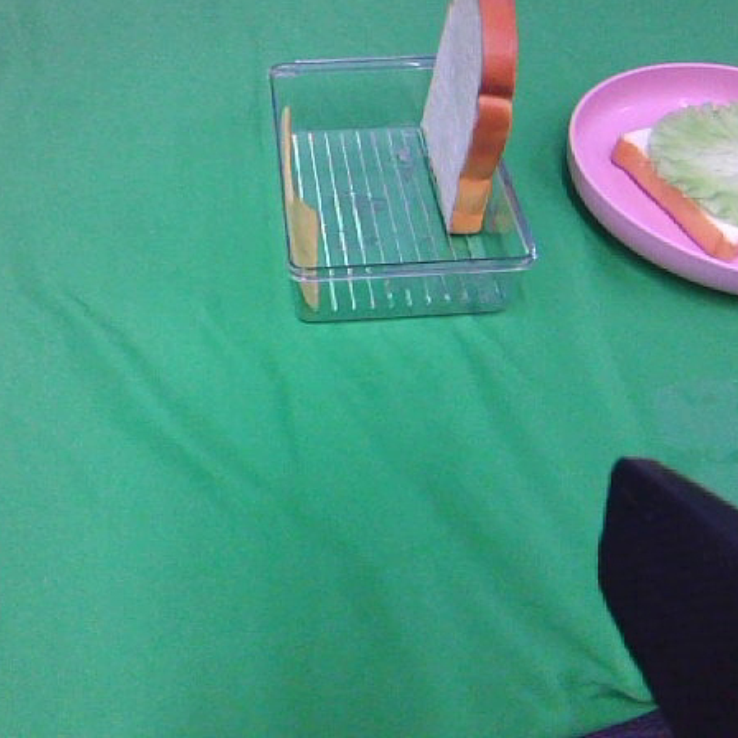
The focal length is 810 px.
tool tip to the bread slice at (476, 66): 14 inches
